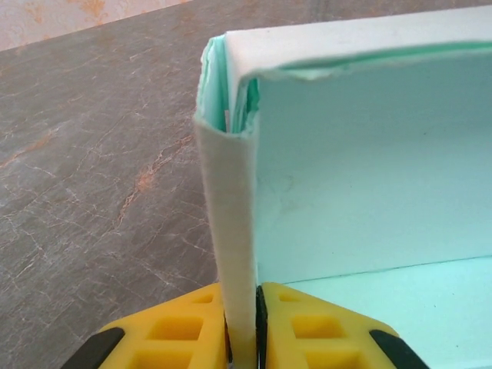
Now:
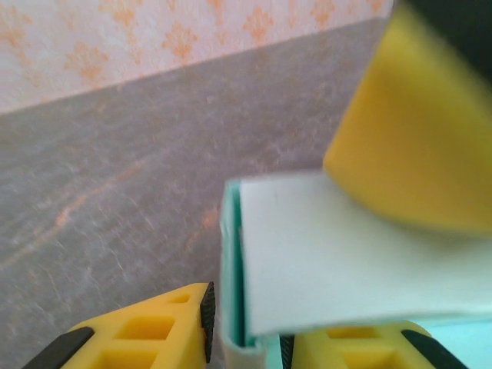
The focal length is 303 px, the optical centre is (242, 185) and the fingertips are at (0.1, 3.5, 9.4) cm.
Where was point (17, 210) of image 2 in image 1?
out of view
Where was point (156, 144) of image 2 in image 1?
[73, 109]
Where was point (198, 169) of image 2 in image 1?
[126, 130]
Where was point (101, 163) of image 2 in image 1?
[3, 135]
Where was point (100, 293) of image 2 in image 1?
[15, 282]
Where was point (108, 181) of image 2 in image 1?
[15, 155]
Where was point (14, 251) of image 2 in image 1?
out of view
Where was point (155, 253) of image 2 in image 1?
[83, 225]
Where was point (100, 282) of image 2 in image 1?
[13, 270]
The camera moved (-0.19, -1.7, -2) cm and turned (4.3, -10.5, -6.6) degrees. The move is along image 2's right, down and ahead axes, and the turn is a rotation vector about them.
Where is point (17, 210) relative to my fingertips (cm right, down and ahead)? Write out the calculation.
Match in image 1: out of view, so can't triangulate
Depth by eye ~ 23.7 cm
Right of the camera ~ -17.8 cm
Down from the camera ~ 2.0 cm
Offset = (right, down, depth) - fingertips = (-17.8, 2.0, 23.7) - (0.1, 3.5, 9.4) = (-17.9, -1.5, 14.3) cm
Would closing now pinch that exact spot? no
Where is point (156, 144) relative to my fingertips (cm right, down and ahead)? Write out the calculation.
Match in image 1: (73, 109)
Lens distortion: small
Without the rotation = (73, 109) rotated by (-4.3, 10.5, 6.6) degrees = (149, 123)
Parallax in y = 123 - 144 = -21 px
Pixels from centre = 123 - 185 = -62 px
Depth = (focal length * move down - pixels from centre * move ahead) / parallax = (303 * (-1.7) - (-62) * (-2)) / (-21) = (-515.1 - 124) / (-21) = -639.1 / (-21) = 30.4 cm
Right of the camera = (x - centre x) * depth / focal length = (156 - 242) * 30.4 / 303 = -8.6 cm
Down from the camera = (y - centre y) * depth / focal length = (144 - 185) * 30.4 / 303 = -4.1 cm
Offset = (right, down, depth) - fingertips = (-8.6, -4.1, 30.4) - (0.1, 3.5, 9.4) = (-8.7, -7.6, 21.0) cm
Would closing now pinch that exact spot? no
